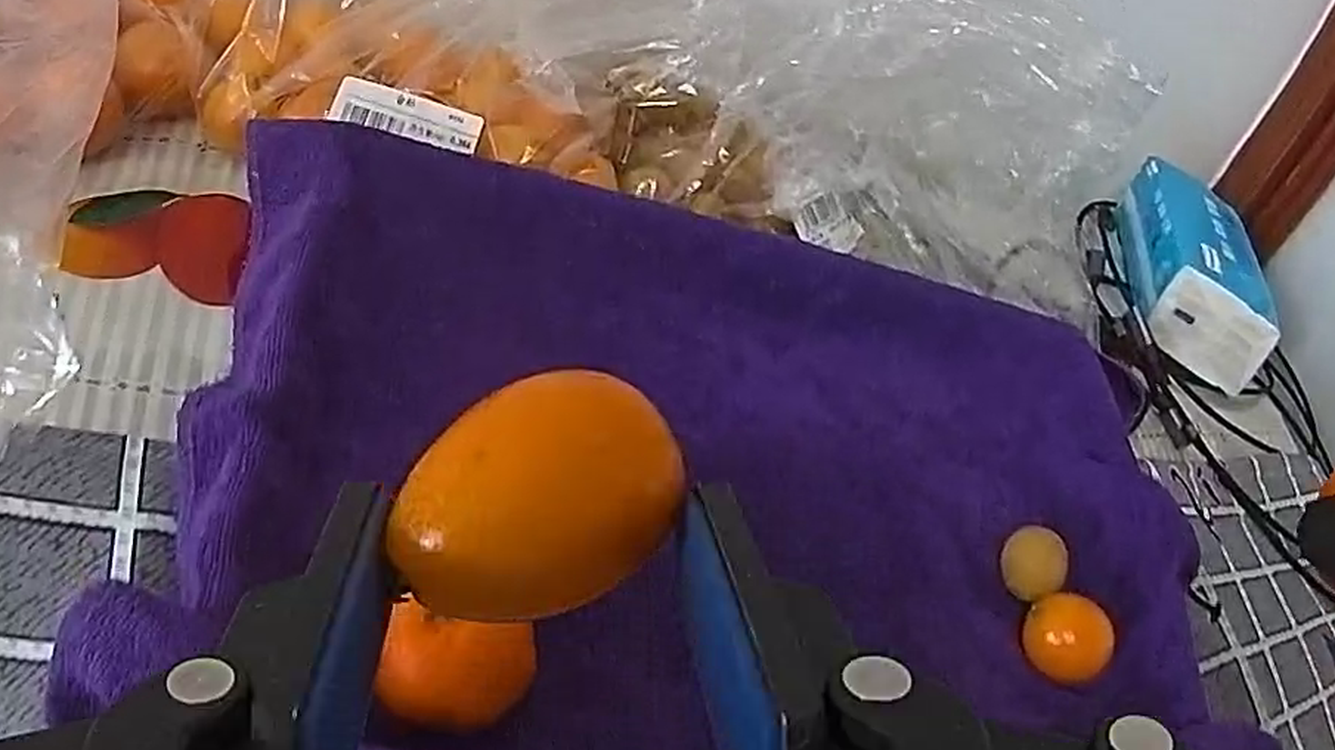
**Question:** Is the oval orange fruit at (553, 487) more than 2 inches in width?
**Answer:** no

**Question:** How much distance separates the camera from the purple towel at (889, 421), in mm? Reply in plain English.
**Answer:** From the lens, the purple towel at (889, 421) is about 329 millimetres away.

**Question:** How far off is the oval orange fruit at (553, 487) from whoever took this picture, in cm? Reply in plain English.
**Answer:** In camera coordinates, the oval orange fruit at (553, 487) has a depth of 11 centimetres.

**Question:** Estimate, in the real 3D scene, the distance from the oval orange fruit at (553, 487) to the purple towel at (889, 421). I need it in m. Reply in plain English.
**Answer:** In the real scene, the oval orange fruit at (553, 487) and the purple towel at (889, 421) are separated by 0.26 metres, point to point.

